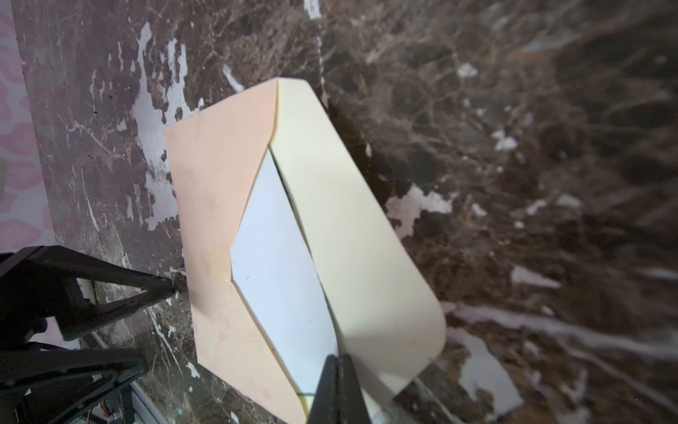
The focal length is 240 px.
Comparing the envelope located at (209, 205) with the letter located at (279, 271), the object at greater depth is the envelope.
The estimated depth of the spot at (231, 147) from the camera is 12.0 cm.
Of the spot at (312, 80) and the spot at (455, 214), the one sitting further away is the spot at (312, 80).
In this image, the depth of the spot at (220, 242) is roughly 13.8 cm.
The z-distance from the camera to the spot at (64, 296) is 16.0 cm.
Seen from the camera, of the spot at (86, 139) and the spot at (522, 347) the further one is the spot at (86, 139).
